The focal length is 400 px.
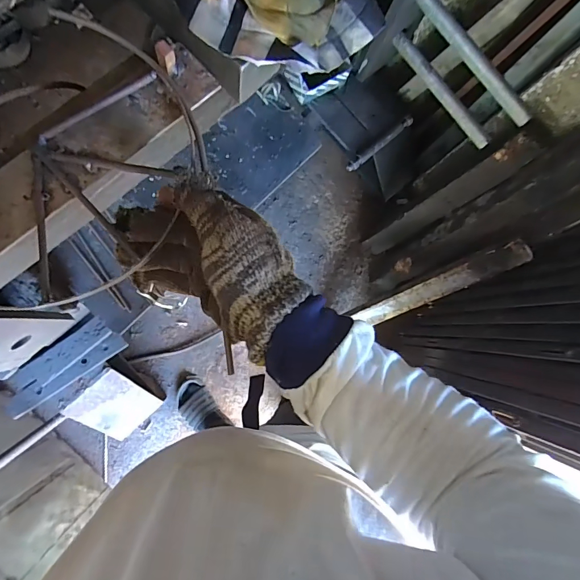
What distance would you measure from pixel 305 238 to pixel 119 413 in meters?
0.769

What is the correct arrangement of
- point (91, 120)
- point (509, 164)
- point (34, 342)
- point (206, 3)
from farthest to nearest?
point (509, 164) → point (34, 342) → point (91, 120) → point (206, 3)

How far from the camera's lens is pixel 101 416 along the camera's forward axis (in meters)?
1.056

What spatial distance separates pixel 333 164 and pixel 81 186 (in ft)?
3.762

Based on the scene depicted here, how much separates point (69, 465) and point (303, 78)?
46.47 inches

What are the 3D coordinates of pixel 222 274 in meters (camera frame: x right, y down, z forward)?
(-0.046, -0.011, 0.270)

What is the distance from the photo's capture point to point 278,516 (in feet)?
0.902

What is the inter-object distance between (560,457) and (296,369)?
0.442 m

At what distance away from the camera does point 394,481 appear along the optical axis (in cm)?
29.1

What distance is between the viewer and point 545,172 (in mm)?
807

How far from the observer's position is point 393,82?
1153mm

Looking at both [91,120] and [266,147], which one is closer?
[91,120]

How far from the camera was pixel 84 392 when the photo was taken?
39.28 inches

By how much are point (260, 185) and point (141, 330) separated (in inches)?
25.71

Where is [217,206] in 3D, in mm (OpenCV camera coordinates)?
(-51, -59, 282)

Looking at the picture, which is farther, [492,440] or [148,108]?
[148,108]

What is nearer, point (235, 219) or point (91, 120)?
point (235, 219)

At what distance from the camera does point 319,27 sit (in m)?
0.302

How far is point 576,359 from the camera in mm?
587

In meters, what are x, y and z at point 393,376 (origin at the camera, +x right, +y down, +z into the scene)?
(0.077, 0.064, 0.295)

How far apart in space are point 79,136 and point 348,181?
1.152 m

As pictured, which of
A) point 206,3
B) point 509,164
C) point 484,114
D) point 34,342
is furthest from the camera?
point 484,114

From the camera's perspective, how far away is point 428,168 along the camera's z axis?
1.235m
